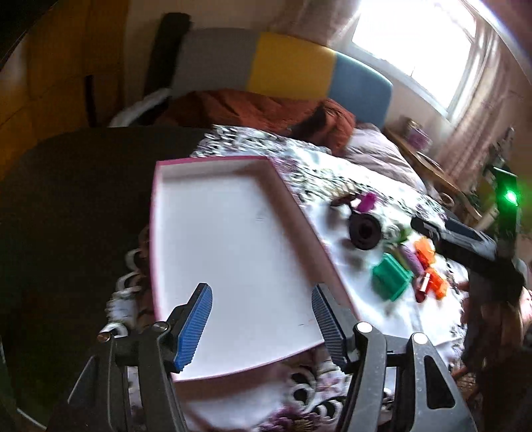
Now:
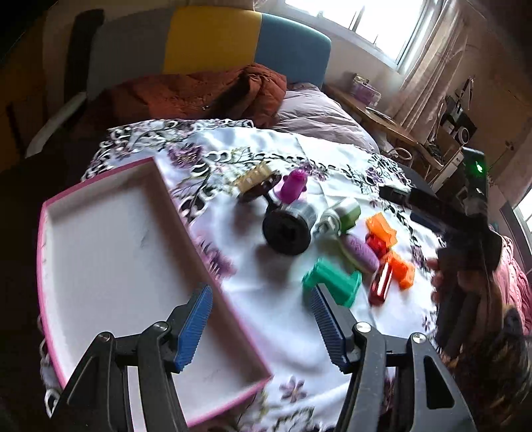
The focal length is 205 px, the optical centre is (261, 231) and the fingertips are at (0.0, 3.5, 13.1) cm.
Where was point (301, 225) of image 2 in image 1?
[377, 225]
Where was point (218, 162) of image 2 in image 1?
[311, 175]
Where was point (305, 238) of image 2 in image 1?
[377, 236]
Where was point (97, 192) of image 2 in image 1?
[212, 170]
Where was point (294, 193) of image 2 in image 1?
[366, 209]
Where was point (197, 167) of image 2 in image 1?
[295, 174]
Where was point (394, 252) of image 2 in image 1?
[433, 268]
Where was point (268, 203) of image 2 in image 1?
[350, 210]
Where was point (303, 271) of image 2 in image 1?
[372, 262]
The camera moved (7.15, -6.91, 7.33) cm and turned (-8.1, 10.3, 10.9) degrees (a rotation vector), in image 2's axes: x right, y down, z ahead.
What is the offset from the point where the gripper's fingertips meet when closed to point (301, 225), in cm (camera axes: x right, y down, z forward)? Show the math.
Match in image 1: (377, 225)
Lens distortion: too large to triangulate
Depth: about 21.7 cm
Right of the camera = (x - centre x) * depth / focal length = (301 - 261) * 21.7 / 205 = 4.2 cm
Down from the camera = (y - centre y) * depth / focal length = (225 - 231) * 21.7 / 205 = -0.6 cm
Offset = (right, down, depth) - fingertips = (4.2, -0.6, 21.7) - (0.0, 3.5, 13.1) = (4.2, -4.1, 8.6) cm
Is that point where the fingertips would close? no
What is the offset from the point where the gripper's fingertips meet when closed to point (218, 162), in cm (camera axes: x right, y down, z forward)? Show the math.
Match in image 1: (311, 175)
Lens distortion: too large to triangulate
Depth: about 31.4 cm
Right of the camera: about -7.0 cm
Down from the camera: about -11.3 cm
Offset = (right, down, depth) - fingertips = (-7.0, -11.3, 31.4) - (0.0, 3.5, 13.1) = (-7.0, -14.8, 18.3) cm
Is that point where the fingertips would close? no
